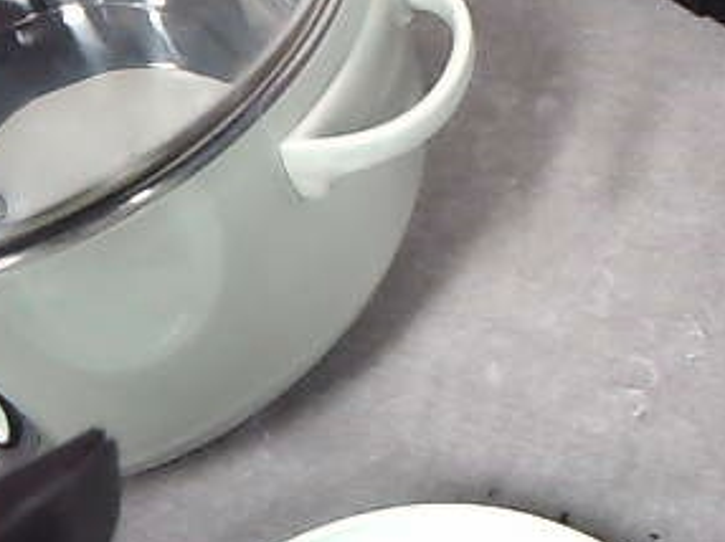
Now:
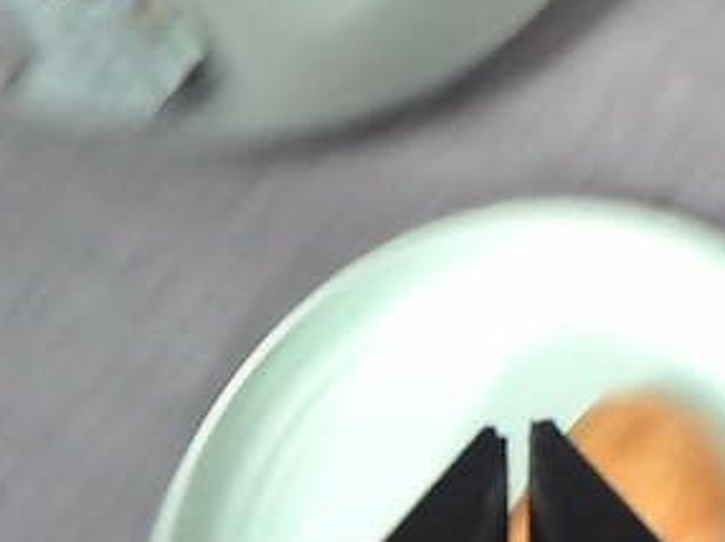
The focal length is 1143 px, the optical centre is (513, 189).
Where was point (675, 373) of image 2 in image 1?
out of view
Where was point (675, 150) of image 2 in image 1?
[501, 434]
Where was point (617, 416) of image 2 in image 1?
out of view
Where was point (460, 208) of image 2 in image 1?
[299, 527]
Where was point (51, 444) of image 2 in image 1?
out of view
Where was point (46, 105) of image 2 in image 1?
out of view
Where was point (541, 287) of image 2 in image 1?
out of view
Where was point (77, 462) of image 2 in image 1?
out of view
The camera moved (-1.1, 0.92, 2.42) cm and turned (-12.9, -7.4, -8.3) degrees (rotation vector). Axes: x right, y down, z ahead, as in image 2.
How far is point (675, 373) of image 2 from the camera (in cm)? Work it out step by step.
Same point in image 1: out of view, so can't triangulate
Depth by eye: about 33.1 cm
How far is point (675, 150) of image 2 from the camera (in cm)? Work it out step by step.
Same point in image 1: (501, 434)
Lens distortion: small
With the camera's turn undone = (501, 434) rotated by (12.9, 7.4, 8.3) degrees = (632, 181)
Shift in x = 632 - 675 = -43 px
Pixels from centre = 632 - 513 = 119 px
Depth = (focal length * move right - pixels from centre * move ahead) / shift = (1143 * (-1.1) - 119 * 2.42) / (-43) = (-1257.3 - 287.98) / (-43) = -1545.28 / (-43) = 35.9 cm
